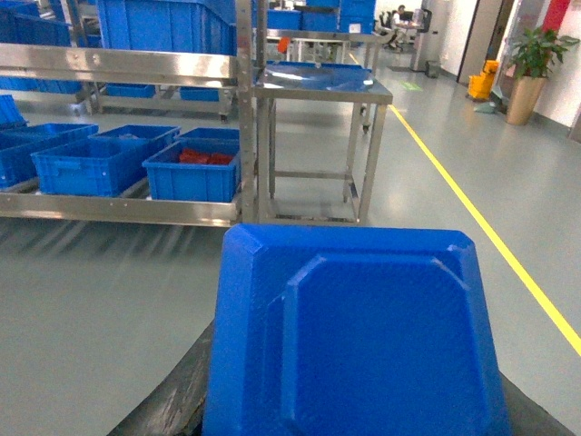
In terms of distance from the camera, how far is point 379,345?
6.3 cm

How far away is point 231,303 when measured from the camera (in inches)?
2.57

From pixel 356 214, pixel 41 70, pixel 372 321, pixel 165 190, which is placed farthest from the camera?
pixel 356 214

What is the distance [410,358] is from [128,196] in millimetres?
1607

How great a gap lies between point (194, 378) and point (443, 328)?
0.045 metres

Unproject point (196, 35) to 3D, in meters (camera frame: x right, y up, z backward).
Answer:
(-0.324, 0.609, -1.160)

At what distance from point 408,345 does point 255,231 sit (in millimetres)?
34

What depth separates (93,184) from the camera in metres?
1.491

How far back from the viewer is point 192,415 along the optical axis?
62 mm

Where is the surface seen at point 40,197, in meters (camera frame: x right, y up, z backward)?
(-1.028, 0.119, -1.456)

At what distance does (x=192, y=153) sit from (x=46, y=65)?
27.67 inches

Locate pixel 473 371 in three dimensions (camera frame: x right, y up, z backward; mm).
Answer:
(30, -25, -62)

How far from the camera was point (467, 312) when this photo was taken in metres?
0.063

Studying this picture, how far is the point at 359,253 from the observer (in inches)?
2.50

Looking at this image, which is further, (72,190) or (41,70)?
(72,190)

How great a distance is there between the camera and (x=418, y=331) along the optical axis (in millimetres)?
63

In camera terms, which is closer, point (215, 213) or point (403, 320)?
point (403, 320)

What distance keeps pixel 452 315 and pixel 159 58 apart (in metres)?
1.331

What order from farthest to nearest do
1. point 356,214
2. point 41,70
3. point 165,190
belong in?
point 356,214, point 165,190, point 41,70

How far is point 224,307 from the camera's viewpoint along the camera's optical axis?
67 millimetres

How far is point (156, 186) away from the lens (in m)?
1.465

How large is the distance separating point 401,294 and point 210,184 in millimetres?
1458

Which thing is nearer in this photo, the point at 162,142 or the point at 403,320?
the point at 403,320
